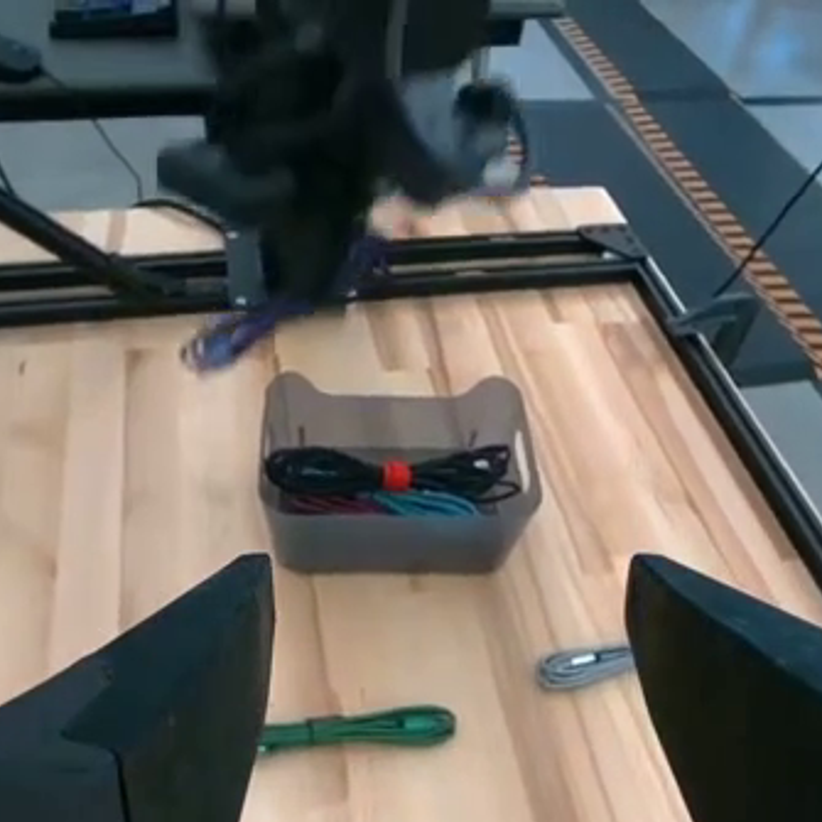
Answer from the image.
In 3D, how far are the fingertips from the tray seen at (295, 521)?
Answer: Roughly 0.444 meters.
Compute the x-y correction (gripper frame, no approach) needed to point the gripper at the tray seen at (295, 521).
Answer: 0.072 meters to the left and 0.182 meters down.
